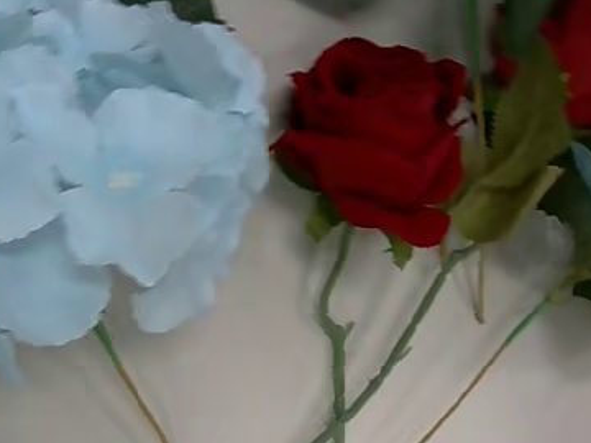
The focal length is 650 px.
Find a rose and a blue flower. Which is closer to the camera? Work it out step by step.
Rose: pixel (376, 135), depth ≈ 24.4 cm
Blue flower: pixel (58, 151), depth ≈ 16.6 cm
Depths: 16.6 < 24.4
Closer: blue flower
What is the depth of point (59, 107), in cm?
17.2
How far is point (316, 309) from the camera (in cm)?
33.4
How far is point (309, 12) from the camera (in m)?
0.277
